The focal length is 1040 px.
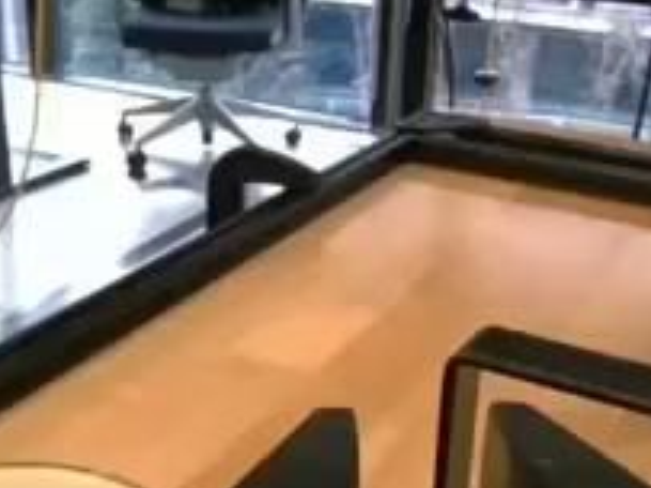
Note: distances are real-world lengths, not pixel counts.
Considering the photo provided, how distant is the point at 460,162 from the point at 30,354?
42.5 cm

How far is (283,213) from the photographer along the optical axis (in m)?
0.68

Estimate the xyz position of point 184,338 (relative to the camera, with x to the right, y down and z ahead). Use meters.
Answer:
(-0.072, 0.049, 0.533)

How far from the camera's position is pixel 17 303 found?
240.3 cm

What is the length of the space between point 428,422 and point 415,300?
127 mm

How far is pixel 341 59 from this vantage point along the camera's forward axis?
371.0 cm

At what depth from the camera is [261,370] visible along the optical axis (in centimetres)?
50.7

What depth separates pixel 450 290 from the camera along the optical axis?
1.976ft

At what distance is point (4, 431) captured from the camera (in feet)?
1.46

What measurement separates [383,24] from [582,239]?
2.92m

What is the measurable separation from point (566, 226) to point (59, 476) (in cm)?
54.2

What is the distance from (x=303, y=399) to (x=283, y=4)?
10.187 feet

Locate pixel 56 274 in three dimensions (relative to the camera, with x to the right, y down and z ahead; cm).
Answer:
(-66.1, 7.6, 255.5)

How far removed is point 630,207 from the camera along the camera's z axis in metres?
0.74

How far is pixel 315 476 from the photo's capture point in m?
0.09

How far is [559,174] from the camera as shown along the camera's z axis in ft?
2.56

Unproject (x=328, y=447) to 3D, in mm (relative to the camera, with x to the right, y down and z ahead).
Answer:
(0, 19, 94)
